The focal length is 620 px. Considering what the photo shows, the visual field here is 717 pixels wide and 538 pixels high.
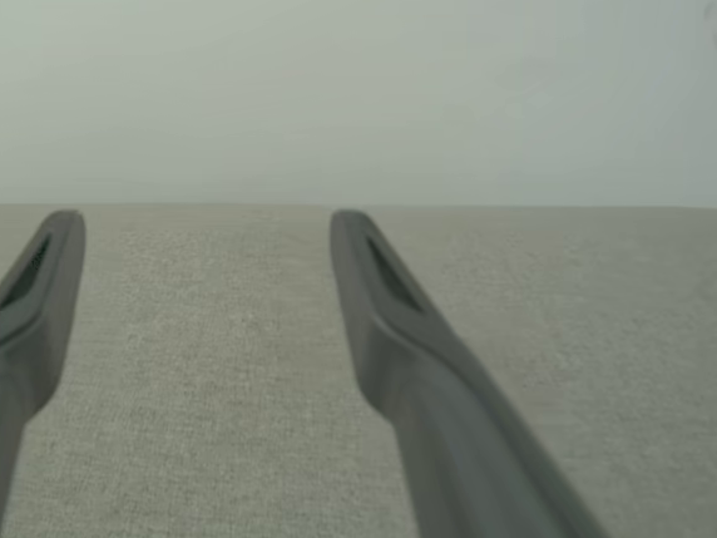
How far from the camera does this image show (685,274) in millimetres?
426

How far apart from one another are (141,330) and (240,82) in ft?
1.202

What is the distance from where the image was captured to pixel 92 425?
26.9 centimetres

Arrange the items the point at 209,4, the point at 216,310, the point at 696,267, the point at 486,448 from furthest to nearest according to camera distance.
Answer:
the point at 209,4 → the point at 696,267 → the point at 216,310 → the point at 486,448

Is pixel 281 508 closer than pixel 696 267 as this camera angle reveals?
Yes

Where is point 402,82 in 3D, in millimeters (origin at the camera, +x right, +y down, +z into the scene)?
(45, -188, 625)

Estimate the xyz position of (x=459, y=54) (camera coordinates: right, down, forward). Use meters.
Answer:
(0.097, -0.210, 0.614)

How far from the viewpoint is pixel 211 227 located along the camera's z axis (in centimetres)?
44.8

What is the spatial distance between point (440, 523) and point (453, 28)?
593mm

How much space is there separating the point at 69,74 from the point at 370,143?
33.5 cm

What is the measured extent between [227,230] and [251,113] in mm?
231

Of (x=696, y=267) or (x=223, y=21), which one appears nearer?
(x=696, y=267)

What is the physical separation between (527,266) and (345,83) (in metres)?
0.296

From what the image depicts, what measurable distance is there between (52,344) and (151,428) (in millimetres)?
208

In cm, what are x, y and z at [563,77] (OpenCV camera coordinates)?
(19.4, -18.7, 63.1)

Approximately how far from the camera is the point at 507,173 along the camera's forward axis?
0.682 meters

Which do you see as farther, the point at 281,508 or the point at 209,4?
the point at 209,4

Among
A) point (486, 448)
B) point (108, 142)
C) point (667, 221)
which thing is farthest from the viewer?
point (108, 142)

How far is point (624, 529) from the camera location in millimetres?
263

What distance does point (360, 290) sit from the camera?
0.092 m

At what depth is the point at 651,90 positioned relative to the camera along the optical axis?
25.29 inches

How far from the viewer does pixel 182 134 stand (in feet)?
2.091

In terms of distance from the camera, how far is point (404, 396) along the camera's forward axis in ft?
0.275
